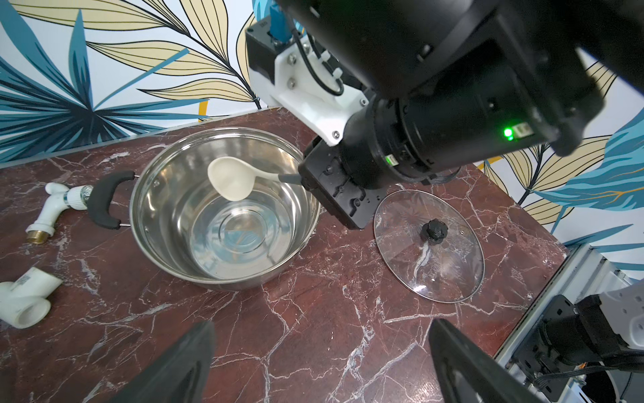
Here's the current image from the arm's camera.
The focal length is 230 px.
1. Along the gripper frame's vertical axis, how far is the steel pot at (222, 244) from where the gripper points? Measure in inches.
Down: 6.3 inches
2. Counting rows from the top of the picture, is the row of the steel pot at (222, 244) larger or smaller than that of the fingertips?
Smaller
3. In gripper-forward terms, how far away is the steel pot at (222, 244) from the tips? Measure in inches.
Roughly 10.5 inches
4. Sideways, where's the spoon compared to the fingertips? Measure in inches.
Left: 5.9 inches
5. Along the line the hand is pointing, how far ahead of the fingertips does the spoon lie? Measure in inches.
Roughly 11.8 inches
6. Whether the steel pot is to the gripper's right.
No
